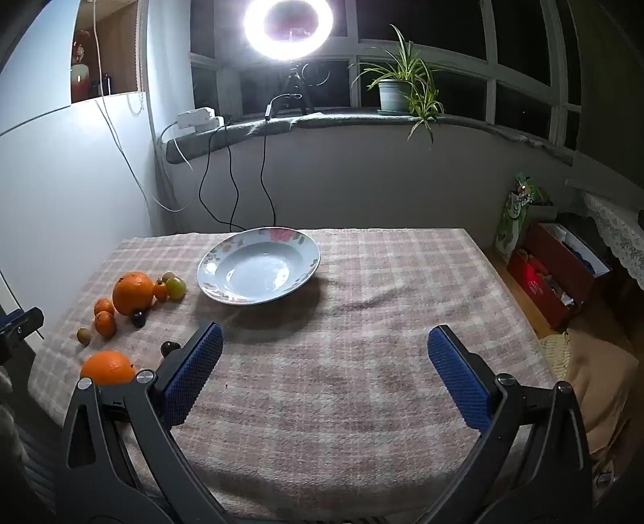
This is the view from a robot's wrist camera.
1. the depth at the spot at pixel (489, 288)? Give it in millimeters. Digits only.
317
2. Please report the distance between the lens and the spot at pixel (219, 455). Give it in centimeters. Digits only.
16
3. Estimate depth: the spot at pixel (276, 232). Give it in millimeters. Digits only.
417
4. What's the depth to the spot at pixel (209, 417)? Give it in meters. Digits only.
0.19
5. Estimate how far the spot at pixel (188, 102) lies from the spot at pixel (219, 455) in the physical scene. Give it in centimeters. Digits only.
112
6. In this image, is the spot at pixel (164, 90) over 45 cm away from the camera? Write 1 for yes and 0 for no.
1
